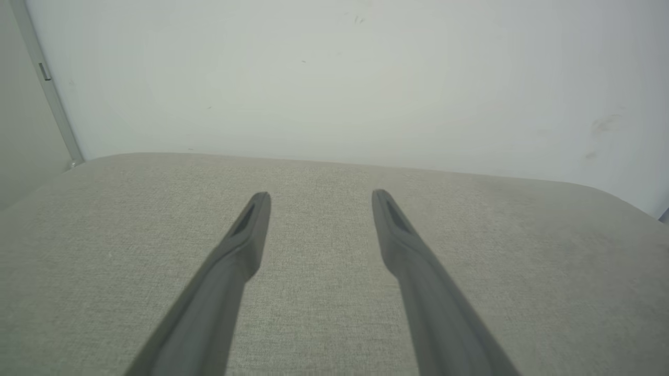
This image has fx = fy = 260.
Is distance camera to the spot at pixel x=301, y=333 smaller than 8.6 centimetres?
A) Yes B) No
B) No
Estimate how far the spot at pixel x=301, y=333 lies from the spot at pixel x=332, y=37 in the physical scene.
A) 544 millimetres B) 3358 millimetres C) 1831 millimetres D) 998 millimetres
A) 544 millimetres
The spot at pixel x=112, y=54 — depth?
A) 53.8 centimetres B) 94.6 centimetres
A) 53.8 centimetres
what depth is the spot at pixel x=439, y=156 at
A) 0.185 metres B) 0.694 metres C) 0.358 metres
B) 0.694 metres
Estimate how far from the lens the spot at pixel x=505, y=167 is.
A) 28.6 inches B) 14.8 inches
A) 28.6 inches
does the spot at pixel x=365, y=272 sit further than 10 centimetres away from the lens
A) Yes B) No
A) Yes
